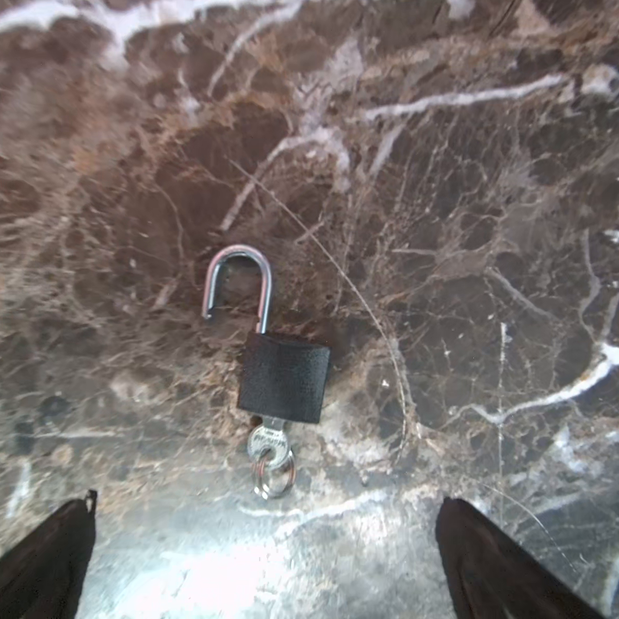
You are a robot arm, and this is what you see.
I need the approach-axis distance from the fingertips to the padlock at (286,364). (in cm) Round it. 5 cm.
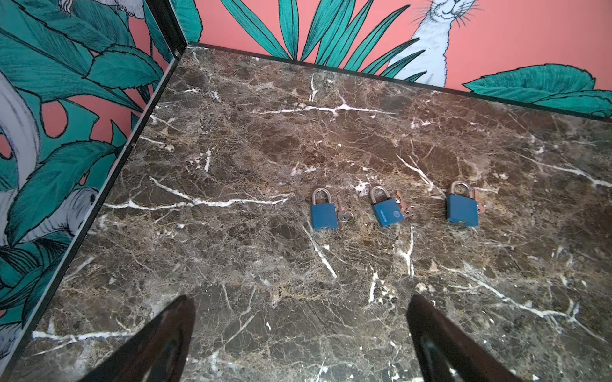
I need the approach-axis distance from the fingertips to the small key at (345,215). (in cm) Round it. 22 cm.
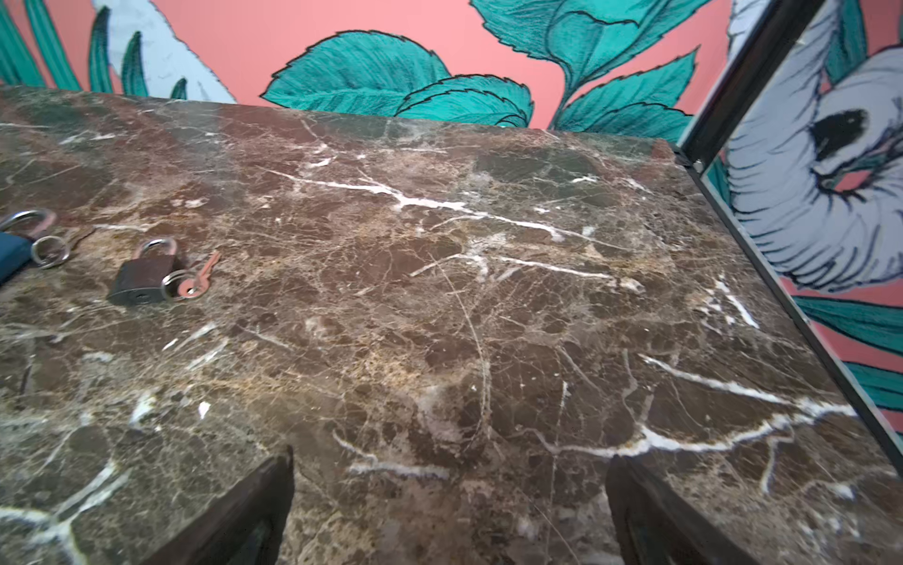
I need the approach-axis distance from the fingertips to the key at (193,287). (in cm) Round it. 13 cm.
